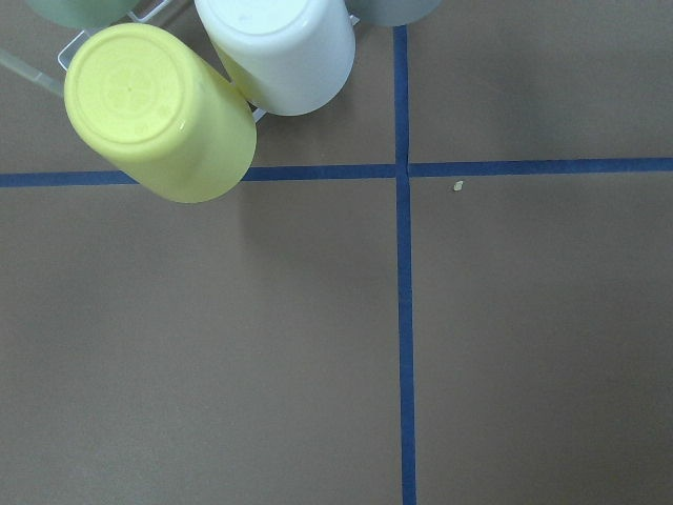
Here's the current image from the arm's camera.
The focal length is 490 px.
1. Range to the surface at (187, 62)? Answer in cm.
19.9
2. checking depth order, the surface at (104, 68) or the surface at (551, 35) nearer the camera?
surface at (104, 68)
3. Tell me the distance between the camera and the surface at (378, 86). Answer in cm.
34.9
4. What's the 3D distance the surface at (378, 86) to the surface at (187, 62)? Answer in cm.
18.0
